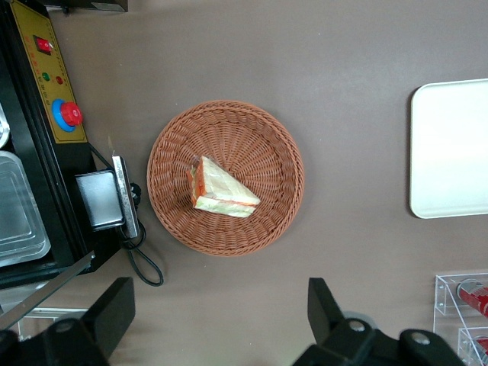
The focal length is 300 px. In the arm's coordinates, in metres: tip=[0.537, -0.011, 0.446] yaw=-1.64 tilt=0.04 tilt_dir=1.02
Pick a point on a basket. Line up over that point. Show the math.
Basket: pixel (259, 130)
Spot straight below the gripper: (245, 181)
Gap right in the image: about 0.027 m
Gap up in the image: about 0.099 m
Image right, in the arm's axes = (cos(yaw), sin(yaw)) = (cos(-1.64), sin(-1.64)) = (-0.069, -0.998)
Image up, in the arm's axes = (-sin(yaw), cos(yaw)) = (0.998, -0.069)
Move = gap right * image right + gap up * image up = 0.027 * (-0.069, -0.998) + 0.099 * (0.998, -0.069) = (0.097, -0.034) m
Goal = tip + move = (0.537, -0.011) + (0.097, -0.034) = (0.634, -0.045) m
Distance to move = sqrt(0.097^2 + (-0.034)^2) = 0.103 m
Lined up before moving (within 0.02 m)? 0.103 >= 0.02, so no
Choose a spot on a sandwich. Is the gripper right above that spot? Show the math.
Sandwich: pixel (220, 189)
Spot straight below the gripper: (245, 181)
Gap right in the image: about -0.041 m
Gap up in the image: about -0.002 m
Image right, in the arm's axes = (cos(yaw), sin(yaw)) = (cos(-1.64), sin(-1.64)) = (-0.069, -0.998)
Image up, in the arm's axes = (-sin(yaw), cos(yaw)) = (0.998, -0.069)
Move = gap right * image right + gap up * image up = -0.041 * (-0.069, -0.998) + (-0.002) * (0.998, -0.069) = (0.001, 0.041) m
Goal = tip + move = (0.537, -0.011) + (0.001, 0.041) = (0.538, 0.030) m
Distance to move = sqrt(0.001^2 + 0.041^2) = 0.041 m
Lined up (within 0.02 m)? 0.041 >= 0.02, so no
